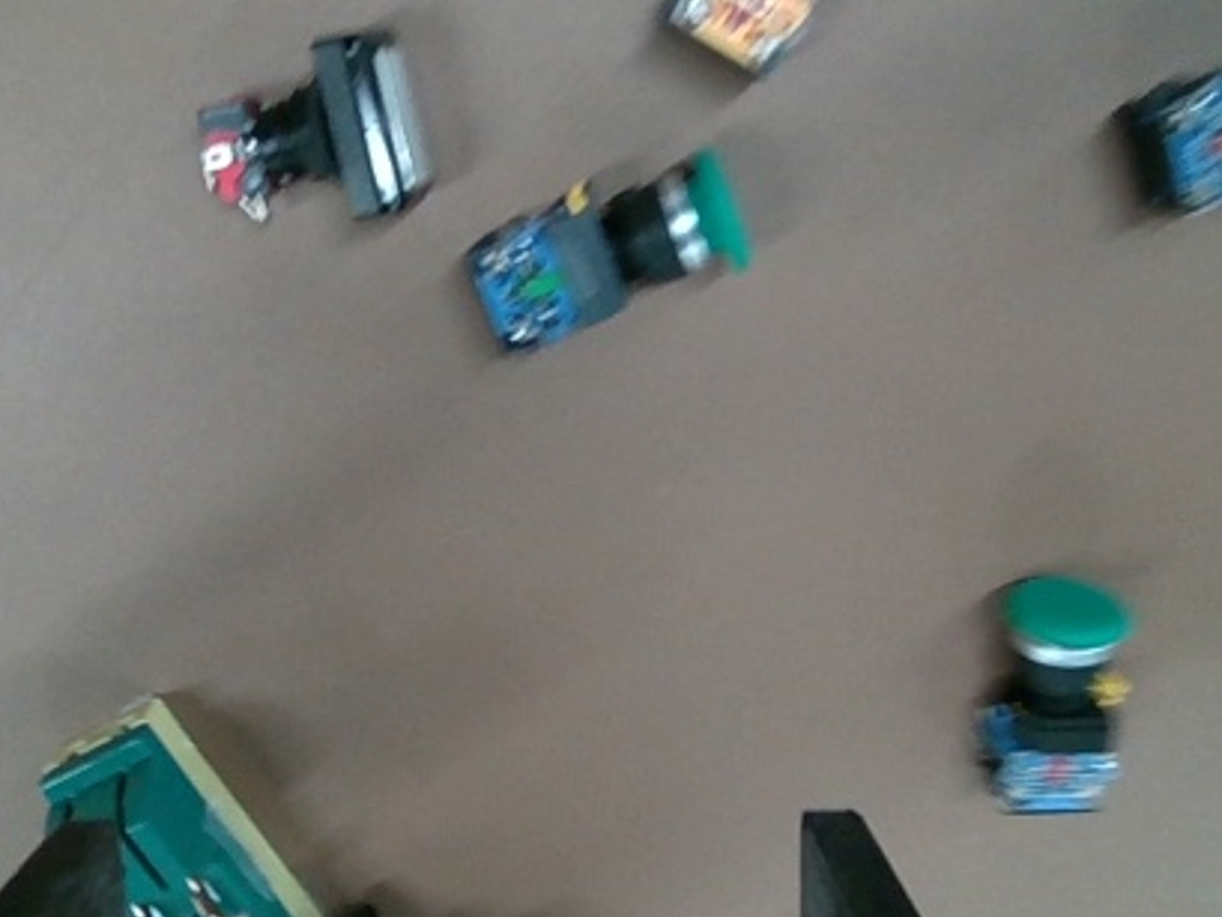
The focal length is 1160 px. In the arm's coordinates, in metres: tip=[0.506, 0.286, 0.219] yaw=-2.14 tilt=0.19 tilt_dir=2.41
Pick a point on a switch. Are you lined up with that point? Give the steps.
Switch: at (189, 876)
Where the gripper would land: (517, 398)
Offset right in the image: about -0.109 m
Offset up in the image: about -0.152 m
Image right, in the arm's axes = (cos(yaw), sin(yaw)) = (cos(-2.14), sin(-2.14)) = (-0.539, -0.842)
Image up, in the arm's axes = (-sin(yaw), cos(yaw)) = (0.842, -0.539)
Move = offset right * image right + offset up * image up = -0.109 * (-0.539, -0.842) + (-0.152) * (0.842, -0.539) = (-0.069, 0.174) m
Goal = tip + move = (0.506, 0.286) + (-0.069, 0.174) = (0.437, 0.460) m
Distance to move = sqrt((-0.069)^2 + 0.174^2) = 0.187 m
Lined up (within 0.02 m)? 0.187 >= 0.02, so no
